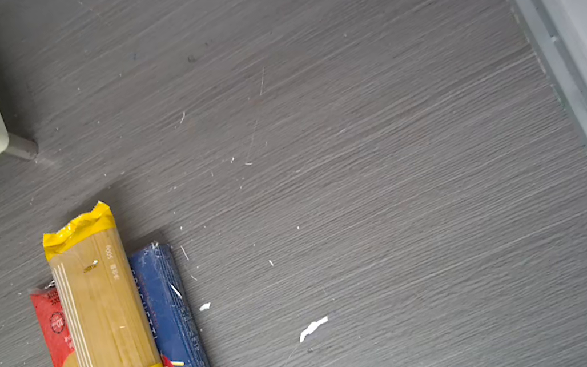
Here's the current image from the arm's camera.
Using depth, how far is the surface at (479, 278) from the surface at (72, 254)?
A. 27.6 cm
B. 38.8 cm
B. 38.8 cm
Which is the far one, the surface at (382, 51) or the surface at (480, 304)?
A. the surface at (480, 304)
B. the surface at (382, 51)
B. the surface at (382, 51)
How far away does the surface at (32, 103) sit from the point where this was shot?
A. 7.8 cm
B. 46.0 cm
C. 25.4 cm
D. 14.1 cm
B. 46.0 cm
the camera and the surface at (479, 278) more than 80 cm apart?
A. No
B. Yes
A. No
